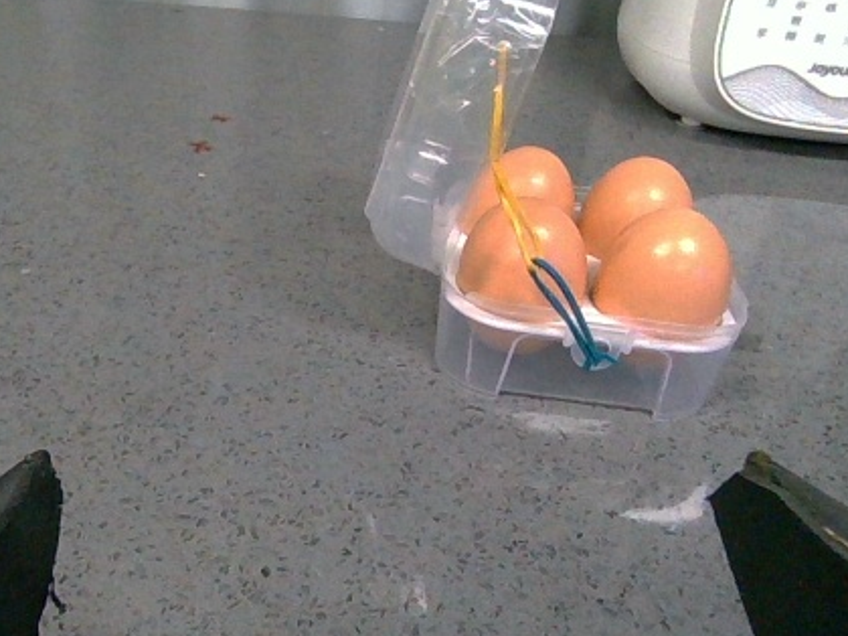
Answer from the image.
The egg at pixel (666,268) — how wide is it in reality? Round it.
4 cm
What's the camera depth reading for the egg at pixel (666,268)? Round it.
25 cm
